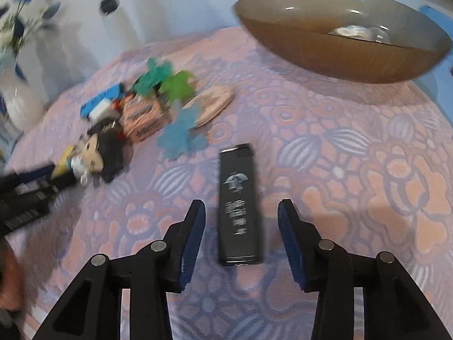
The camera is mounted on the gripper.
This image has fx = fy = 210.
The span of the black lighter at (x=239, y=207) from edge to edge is 25 millimetres.
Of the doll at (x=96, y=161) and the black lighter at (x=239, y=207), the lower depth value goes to the black lighter.
